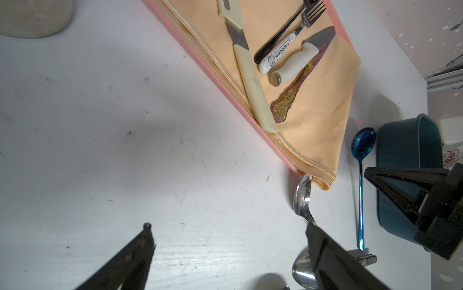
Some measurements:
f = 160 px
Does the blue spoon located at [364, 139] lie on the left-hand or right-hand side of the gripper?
right
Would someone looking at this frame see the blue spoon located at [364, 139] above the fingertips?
yes
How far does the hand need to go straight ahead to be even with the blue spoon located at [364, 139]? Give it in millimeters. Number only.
210
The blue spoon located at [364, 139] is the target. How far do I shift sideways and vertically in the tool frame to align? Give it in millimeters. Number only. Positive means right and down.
[250, 45]
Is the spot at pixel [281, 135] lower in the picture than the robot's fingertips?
no
